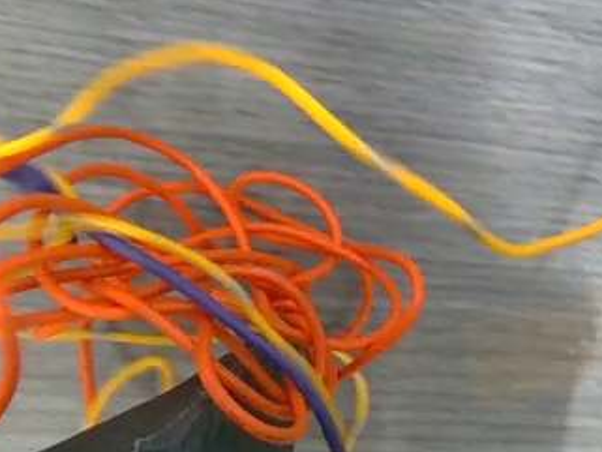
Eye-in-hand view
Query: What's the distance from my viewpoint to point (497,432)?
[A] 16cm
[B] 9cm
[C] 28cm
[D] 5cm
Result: [A] 16cm
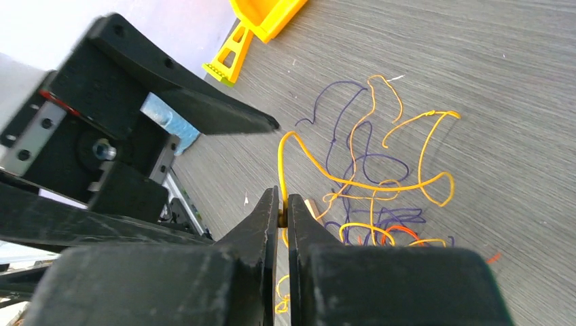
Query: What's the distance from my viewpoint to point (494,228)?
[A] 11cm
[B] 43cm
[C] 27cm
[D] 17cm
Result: [C] 27cm
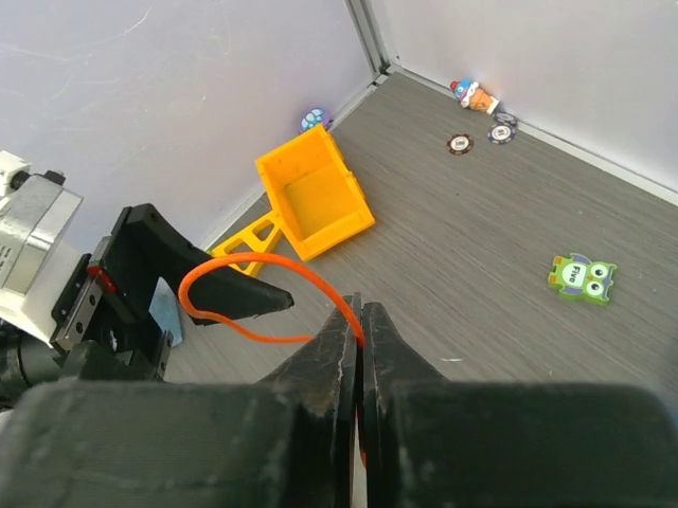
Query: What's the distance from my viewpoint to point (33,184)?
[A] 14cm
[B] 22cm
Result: [B] 22cm
